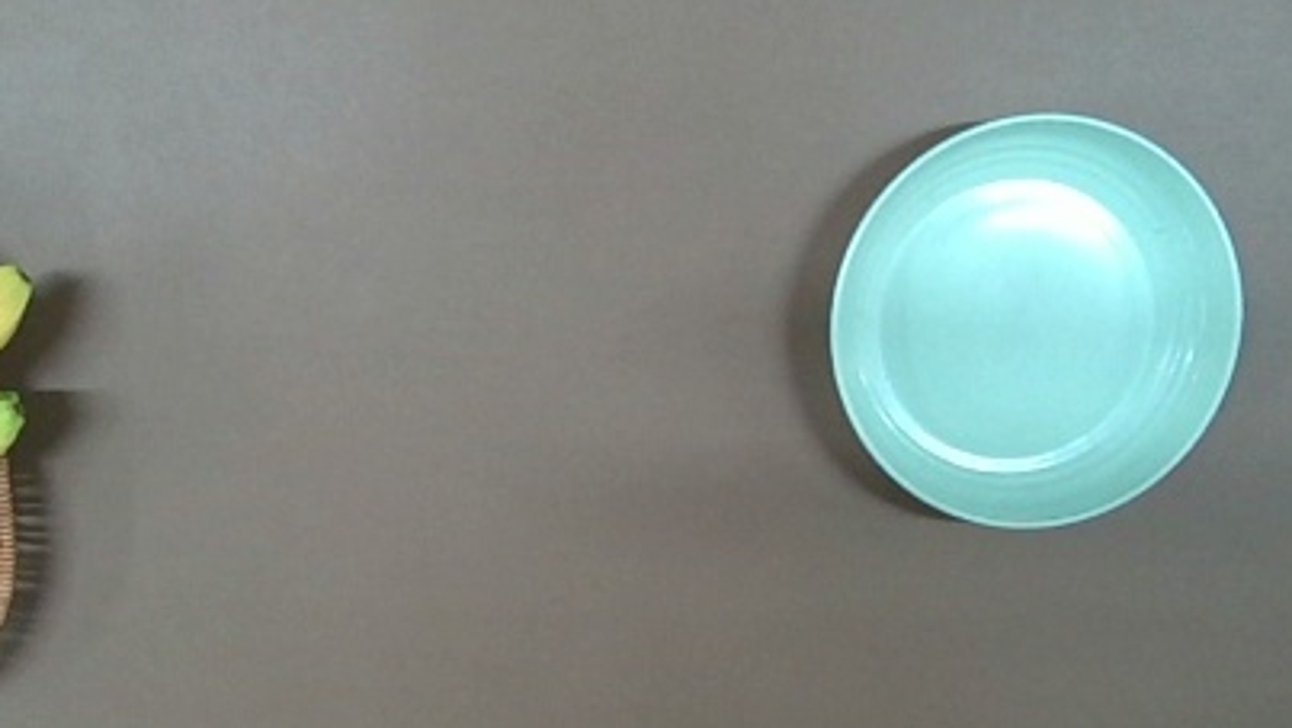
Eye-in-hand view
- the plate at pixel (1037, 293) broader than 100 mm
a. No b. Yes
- b. Yes
